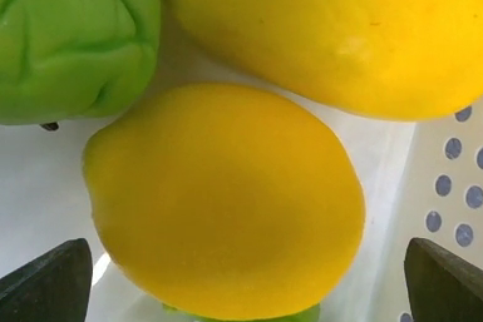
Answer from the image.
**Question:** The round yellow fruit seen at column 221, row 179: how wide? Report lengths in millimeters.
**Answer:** Close to 74 mm.

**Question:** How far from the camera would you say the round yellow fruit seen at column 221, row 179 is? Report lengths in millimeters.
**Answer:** Its depth is about 131 mm.

